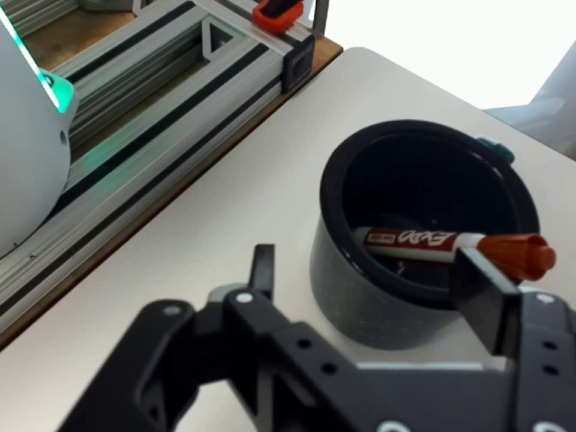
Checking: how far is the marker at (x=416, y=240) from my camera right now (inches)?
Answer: 8.4 inches.
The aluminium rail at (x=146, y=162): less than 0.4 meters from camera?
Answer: Yep.
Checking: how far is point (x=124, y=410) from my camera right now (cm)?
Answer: 8.1 centimeters.
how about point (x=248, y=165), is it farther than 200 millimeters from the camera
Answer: Yep.
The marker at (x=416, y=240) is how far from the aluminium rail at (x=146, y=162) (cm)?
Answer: 16.9 centimeters.
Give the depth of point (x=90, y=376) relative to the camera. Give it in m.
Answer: 0.244 meters.
